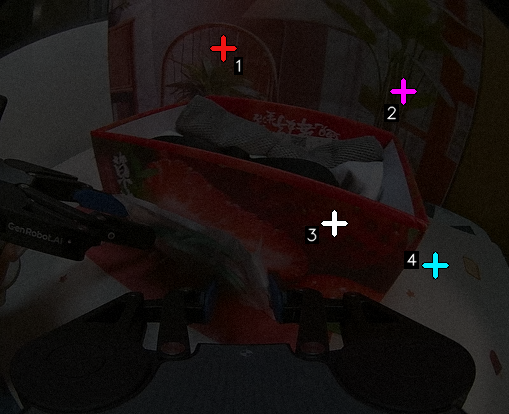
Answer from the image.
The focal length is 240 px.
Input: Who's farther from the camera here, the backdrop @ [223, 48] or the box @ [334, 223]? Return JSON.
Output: {"answer": "backdrop"}
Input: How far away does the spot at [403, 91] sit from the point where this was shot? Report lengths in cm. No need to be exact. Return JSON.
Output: {"answer_cm": 41}
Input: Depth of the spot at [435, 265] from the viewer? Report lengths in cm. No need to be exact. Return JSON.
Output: {"answer_cm": 26}
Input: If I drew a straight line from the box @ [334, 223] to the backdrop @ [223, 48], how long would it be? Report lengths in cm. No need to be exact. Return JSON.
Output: {"answer_cm": 66}
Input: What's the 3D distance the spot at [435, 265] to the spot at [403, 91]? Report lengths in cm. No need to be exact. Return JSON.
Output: {"answer_cm": 42}
